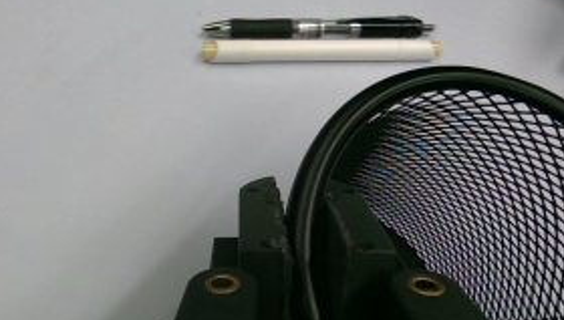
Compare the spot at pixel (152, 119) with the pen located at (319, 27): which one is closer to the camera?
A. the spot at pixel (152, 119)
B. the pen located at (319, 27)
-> A. the spot at pixel (152, 119)
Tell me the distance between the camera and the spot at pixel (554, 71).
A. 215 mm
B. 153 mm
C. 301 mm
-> C. 301 mm
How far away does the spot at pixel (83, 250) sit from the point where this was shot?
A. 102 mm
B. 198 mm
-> B. 198 mm
